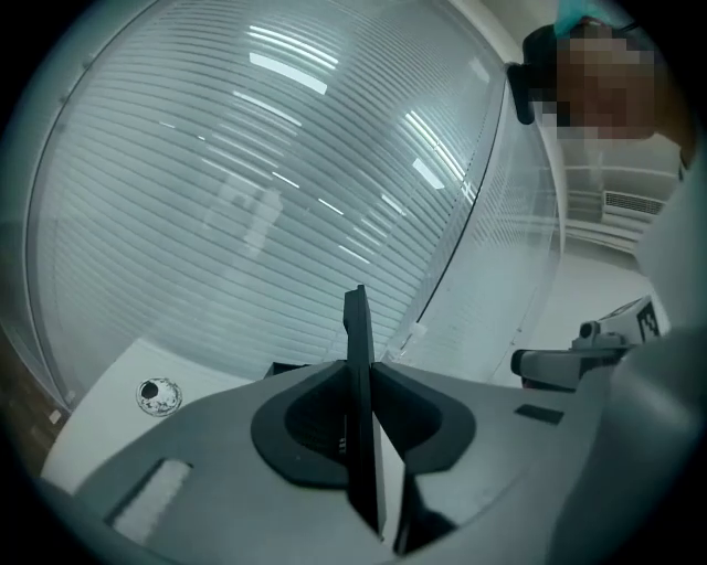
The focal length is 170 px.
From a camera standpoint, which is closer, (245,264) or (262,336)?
(245,264)

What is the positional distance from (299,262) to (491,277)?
639mm

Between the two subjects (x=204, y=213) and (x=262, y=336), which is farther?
(x=262, y=336)

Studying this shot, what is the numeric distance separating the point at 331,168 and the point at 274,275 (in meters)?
0.215

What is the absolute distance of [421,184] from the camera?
332 mm

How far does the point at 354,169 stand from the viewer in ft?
0.894

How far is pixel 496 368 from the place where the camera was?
83.5 cm

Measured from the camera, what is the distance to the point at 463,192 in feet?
1.238

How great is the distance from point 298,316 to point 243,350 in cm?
14.2

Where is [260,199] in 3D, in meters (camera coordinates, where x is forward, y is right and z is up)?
(0.232, -0.153, 0.133)

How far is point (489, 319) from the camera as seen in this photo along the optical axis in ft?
1.951

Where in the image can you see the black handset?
(357, 332)

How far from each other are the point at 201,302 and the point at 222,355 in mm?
124

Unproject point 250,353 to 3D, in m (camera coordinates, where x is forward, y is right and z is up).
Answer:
(0.300, -0.219, -0.151)

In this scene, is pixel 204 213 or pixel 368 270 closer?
pixel 204 213

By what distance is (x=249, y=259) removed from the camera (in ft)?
0.832

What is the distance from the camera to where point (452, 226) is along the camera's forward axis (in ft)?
1.269

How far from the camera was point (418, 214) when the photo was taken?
349 millimetres
